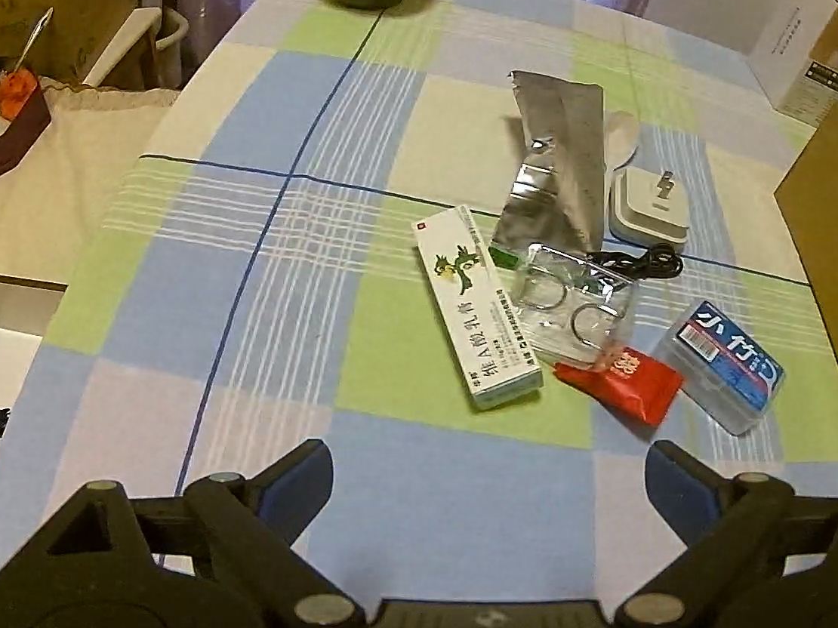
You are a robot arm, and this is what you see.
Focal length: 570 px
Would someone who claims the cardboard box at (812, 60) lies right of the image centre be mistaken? no
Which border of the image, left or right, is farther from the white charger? left
